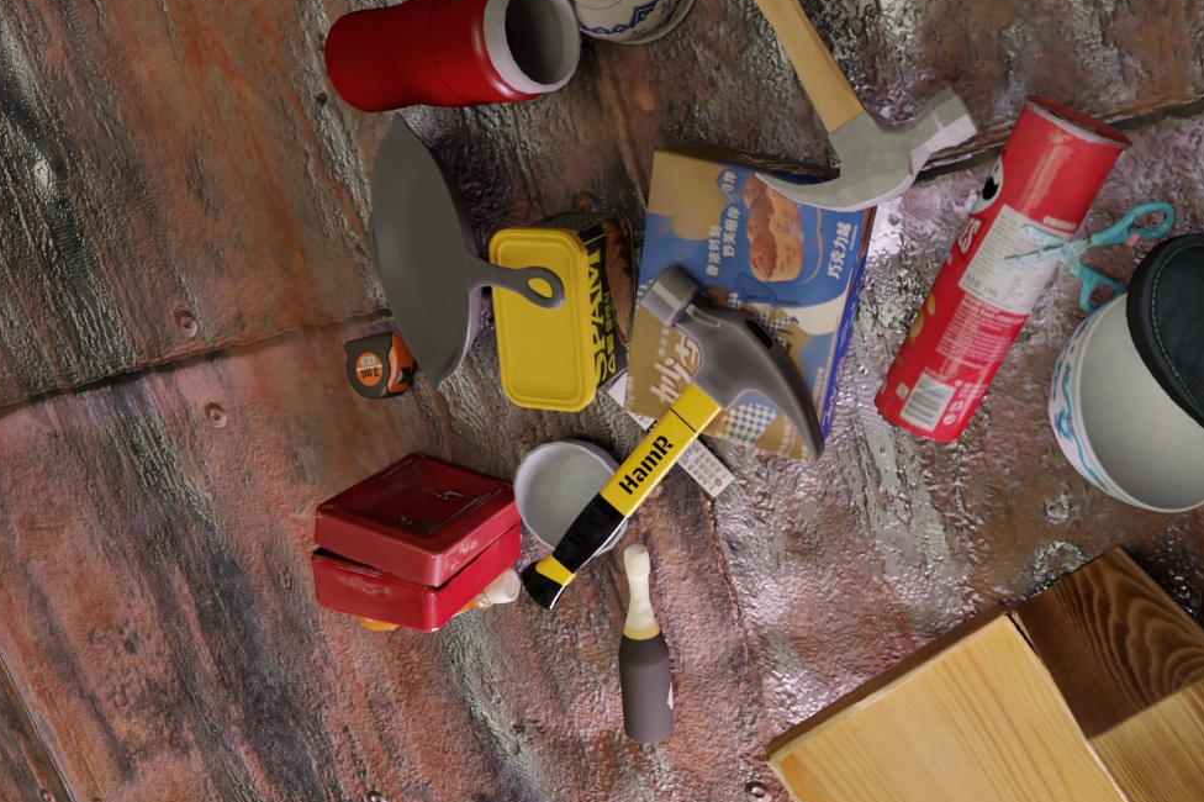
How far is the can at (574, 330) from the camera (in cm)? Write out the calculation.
Edge pixels: (563, 213), (563, 411)
Physical span across the line of sight ≈ 15.3 cm
Span in the image = 411 - 213 = 198 px
Focal length ≈ 1130 px
Depth = focal length × physical span / span in the image = 1130 × 15.3 / 198 = 87.3 cm
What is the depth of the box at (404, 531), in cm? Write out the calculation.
Edge pixels: (314, 541), (520, 541)
Physical span across the line of sight ≈ 17.8 cm
Span in the image = 520 - 314 = 206 px
Depth = focal length × physical span / span in the image = 1130 × 17.8 / 206 = 97.6 cm
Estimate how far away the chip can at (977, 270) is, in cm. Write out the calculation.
Edge pixels: (1084, 113), (920, 436)
Physical span across the line of sight ≈ 24.5 cm
Span in the image = √((1084 - 920)² + (436 - 113)²) = 362 px
Depth = focal length × physical span / span in the image = 1130 × 24.5 / 362 = 76.5 cm
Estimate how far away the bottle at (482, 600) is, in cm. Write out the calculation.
Edge pixels: (369, 630), (520, 579)
Physical span across the line of sight ≈ 14.8 cm
Span in the image = √((520 - 369)² + (630 - 579)²) = 159 px
Depth = focal length × physical span / span in the image = 1130 × 14.8 / 159 = 105.2 cm
